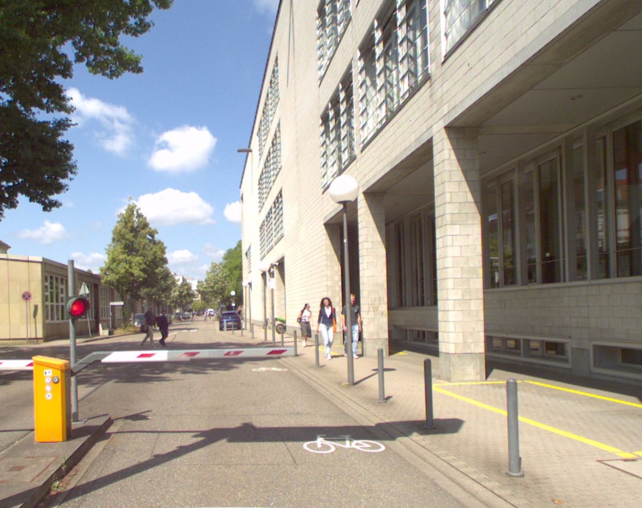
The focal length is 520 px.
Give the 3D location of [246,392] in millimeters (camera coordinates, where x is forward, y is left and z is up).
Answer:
(9287, 1393, -2474)

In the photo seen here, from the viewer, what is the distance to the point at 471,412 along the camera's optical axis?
7.49 metres

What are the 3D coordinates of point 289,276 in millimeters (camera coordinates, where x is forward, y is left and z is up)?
(30451, 2051, -1301)

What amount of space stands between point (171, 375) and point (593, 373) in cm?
845

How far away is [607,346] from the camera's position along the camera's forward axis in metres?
11.0

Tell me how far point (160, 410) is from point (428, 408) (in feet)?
12.5

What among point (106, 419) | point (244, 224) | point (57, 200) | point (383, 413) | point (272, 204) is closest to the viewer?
point (106, 419)

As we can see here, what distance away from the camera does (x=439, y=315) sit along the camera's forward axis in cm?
1090

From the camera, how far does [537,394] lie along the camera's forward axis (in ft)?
29.1

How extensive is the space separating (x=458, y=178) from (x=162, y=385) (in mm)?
6926

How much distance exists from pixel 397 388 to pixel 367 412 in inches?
79.9

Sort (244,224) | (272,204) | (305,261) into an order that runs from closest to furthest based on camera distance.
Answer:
(305,261), (272,204), (244,224)

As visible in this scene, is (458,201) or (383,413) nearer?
(383,413)

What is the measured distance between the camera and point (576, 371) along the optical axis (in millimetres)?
11290

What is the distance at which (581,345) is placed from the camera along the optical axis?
11.2 metres

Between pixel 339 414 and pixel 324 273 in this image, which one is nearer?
pixel 339 414

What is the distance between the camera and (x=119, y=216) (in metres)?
43.9

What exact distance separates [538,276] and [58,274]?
95.2 feet

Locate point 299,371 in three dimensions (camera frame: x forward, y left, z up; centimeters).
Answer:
(1288, 62, -285)

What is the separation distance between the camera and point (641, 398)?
8544 mm

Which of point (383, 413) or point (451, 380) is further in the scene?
point (451, 380)

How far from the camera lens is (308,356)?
16412mm

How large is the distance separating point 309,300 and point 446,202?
14.2m
